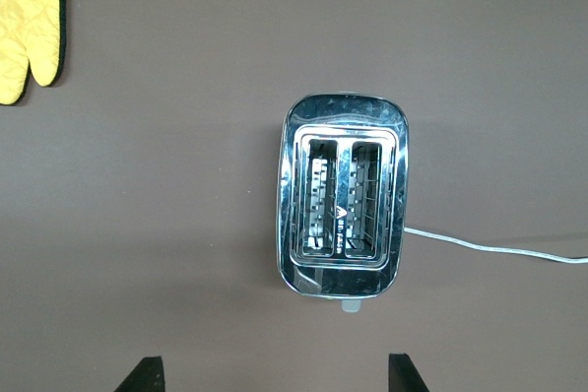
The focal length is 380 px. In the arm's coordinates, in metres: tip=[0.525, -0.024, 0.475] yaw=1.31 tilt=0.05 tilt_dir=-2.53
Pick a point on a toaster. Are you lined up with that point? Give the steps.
Toaster: at (343, 207)
Where the gripper would land: (299, 250)
Offset right in the picture ≈ 0.054 m
Offset up in the picture ≈ 0.052 m
Picture right, in the arm's axes = (cos(yaw), sin(yaw)) = (cos(1.31), sin(1.31)) = (0.258, 0.966)
Picture up, in the arm's axes = (-sin(yaw), cos(yaw)) = (-0.966, 0.258)
Move = offset right · picture right + offset up · picture up = 0.054 · (0.258, 0.966) + 0.052 · (-0.966, 0.258) = (-0.036, 0.066) m
Target = tip + move = (0.525, -0.024) + (-0.036, 0.066) = (0.489, 0.042) m
Length of the move = √((-0.036)² + 0.066²) = 0.075 m
Lined up (within 0.02 m)? 0.075 ≥ 0.02, so no
